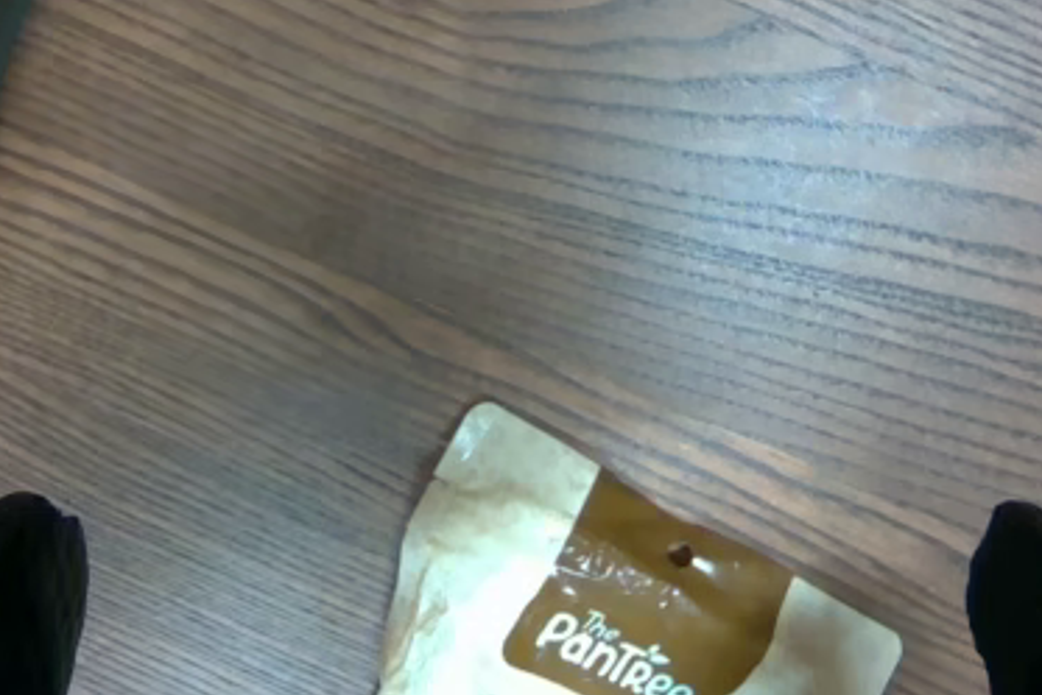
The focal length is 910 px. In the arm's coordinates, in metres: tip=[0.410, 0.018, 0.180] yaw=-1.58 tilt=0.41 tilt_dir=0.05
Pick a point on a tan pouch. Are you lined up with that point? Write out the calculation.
Tan pouch: pixel (590, 615)
Spot straight below the gripper: (519, 311)
Gap right in the image ~ 0.022 m
Gap up in the image ~ -0.091 m
Image right, in the arm's axes = (cos(yaw), sin(yaw)) = (cos(-1.58), sin(-1.58)) = (-0.009, -1.000)
Image up, in the arm's axes = (-sin(yaw), cos(yaw)) = (1.000, -0.009)
Move = gap right * image right + gap up * image up = 0.022 * (-0.009, -1.000) + (-0.091) * (1.000, -0.009) = (-0.091, -0.021) m
Goal = tip + move = (0.410, 0.018) + (-0.091, -0.021) = (0.319, -0.003) m
Distance to move = sqrt((-0.091)**2 + (-0.021)**2) = 0.093 m
Lined up (within 0.02 m)? 0.093 >= 0.02, so no
